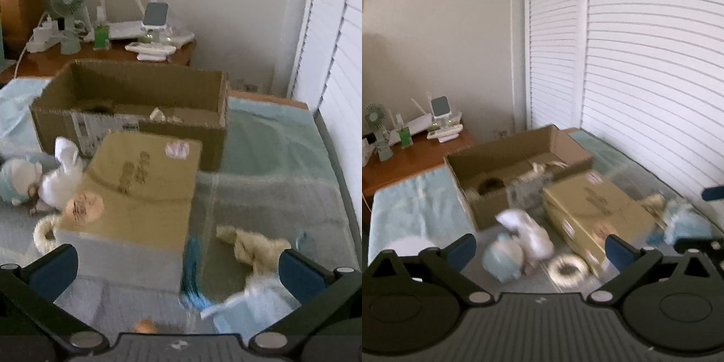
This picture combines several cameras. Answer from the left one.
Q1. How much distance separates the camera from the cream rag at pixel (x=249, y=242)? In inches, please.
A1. 9.7 in

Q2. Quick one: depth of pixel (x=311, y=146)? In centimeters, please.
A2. 40.3 cm

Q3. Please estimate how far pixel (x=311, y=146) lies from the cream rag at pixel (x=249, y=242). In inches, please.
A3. 8.7 in

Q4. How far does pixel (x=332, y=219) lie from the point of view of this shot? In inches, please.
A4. 11.8 in

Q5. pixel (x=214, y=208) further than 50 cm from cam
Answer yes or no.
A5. no

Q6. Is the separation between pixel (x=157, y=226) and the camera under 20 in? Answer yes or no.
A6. yes

